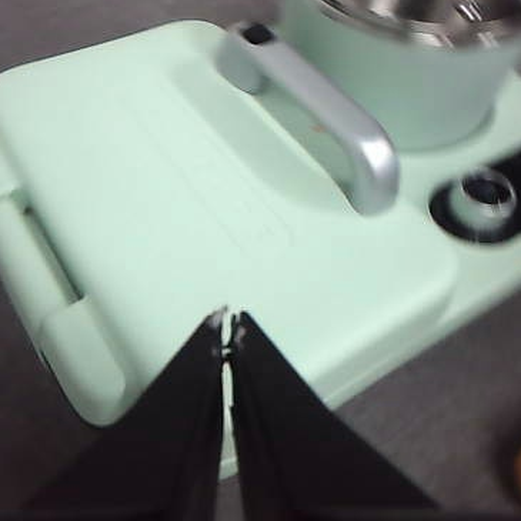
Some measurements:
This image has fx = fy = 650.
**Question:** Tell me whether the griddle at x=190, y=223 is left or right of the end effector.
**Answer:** left

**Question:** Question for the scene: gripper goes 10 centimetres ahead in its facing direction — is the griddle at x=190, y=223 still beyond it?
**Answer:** yes

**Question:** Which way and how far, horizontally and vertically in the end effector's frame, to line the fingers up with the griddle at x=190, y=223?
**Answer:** left by 2.0 centimetres, then down by 6.2 centimetres

